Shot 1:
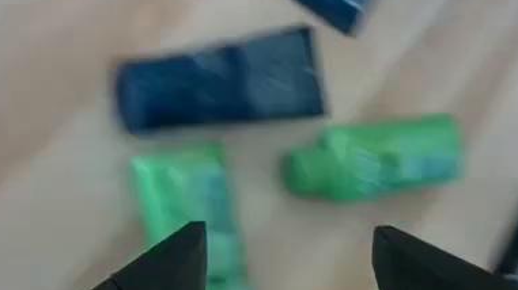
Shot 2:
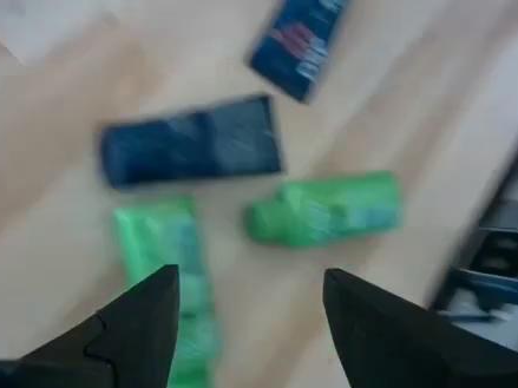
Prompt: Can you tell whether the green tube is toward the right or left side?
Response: Left.

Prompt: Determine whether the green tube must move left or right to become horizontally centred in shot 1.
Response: Right.

